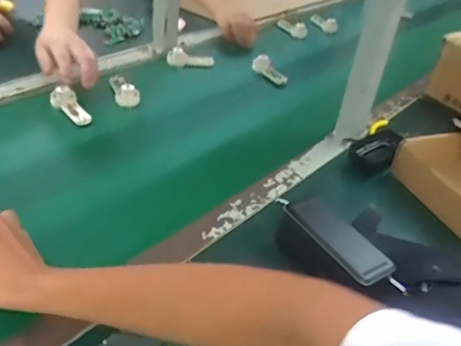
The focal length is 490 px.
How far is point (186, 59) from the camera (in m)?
0.973
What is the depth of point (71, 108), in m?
0.758
